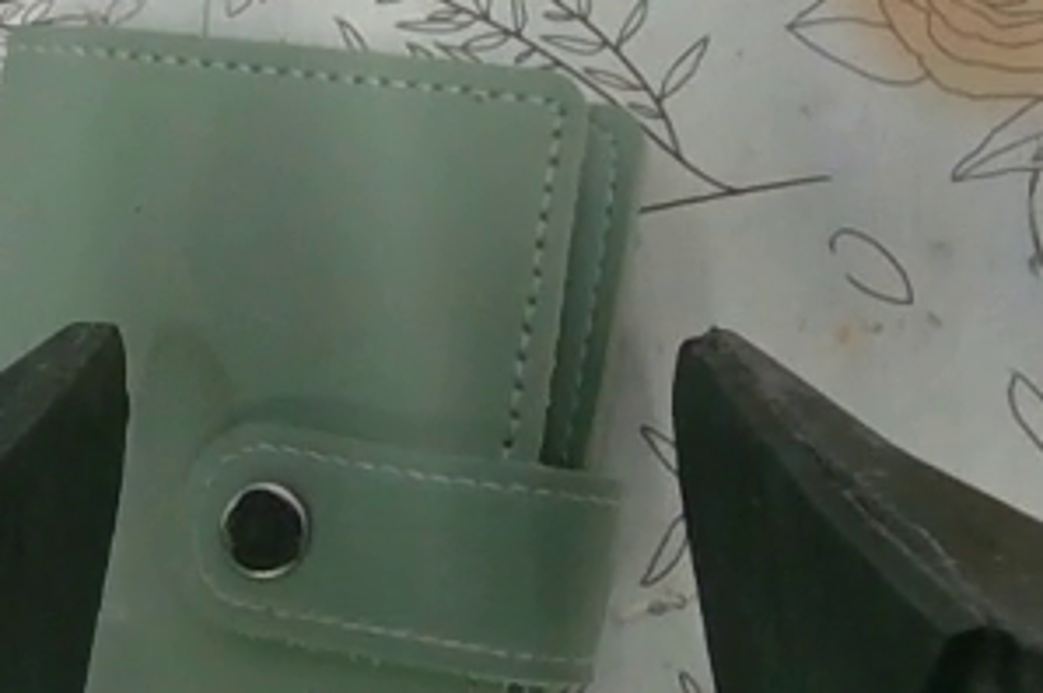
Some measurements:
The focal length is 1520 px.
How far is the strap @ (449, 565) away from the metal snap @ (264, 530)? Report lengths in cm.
2

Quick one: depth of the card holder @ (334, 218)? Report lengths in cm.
16

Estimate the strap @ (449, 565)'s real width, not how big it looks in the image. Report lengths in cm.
2

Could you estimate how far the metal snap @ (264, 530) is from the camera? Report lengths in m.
0.16

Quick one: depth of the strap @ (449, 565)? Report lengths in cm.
15

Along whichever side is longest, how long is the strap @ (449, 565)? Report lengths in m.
0.04

